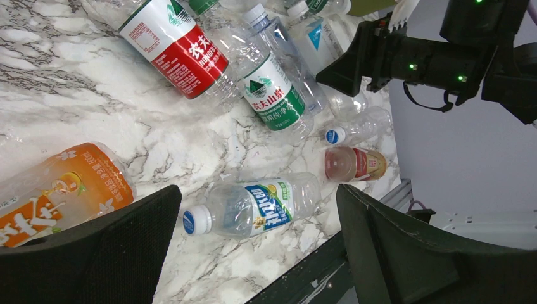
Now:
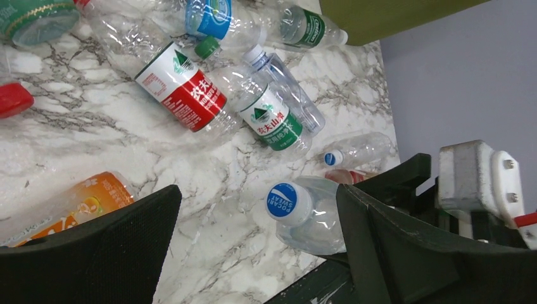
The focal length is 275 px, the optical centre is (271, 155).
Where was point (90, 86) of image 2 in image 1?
[61, 38]
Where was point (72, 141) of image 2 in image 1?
[41, 105]
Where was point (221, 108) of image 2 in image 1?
[223, 72]
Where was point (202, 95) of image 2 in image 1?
[201, 54]
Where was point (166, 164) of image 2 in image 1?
[158, 137]
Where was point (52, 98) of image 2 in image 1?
[12, 50]
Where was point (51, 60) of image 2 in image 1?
[8, 1]
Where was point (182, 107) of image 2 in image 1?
[178, 67]
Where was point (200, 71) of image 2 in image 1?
[198, 26]
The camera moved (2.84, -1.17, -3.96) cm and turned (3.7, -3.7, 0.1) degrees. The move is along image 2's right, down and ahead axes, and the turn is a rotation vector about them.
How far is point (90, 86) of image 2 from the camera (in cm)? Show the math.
In image 1: (61, 38)
Lens distortion: small
Without the rotation = (61, 38) rotated by (-3.7, 3.7, -0.1) degrees = (92, 63)
Parallax in y = 63 - 86 = -23 px
Pixels from centre = 63 - 155 = -92 px
Depth = (focal length * move down - pixels from centre * move ahead) / parallax = (275 * (-1.17) - (-92) * (-3.96)) / (-23) = (-321.75 - 364.32) / (-23) = -686.07 / (-23) = 29.8 cm
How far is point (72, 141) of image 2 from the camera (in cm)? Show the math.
In image 1: (41, 105)
Lens distortion: small
Without the rotation = (41, 105) rotated by (-3.7, 3.7, -0.1) degrees = (72, 126)
Parallax in y = 126 - 141 = -15 px
Pixels from centre = 126 - 155 = -29 px
Depth = (focal length * move down - pixels from centre * move ahead) / parallax = (275 * (-1.17) - (-29) * (-3.96)) / (-15) = (-321.75 - 114.84) / (-15) = -436.59 / (-15) = 29.1 cm
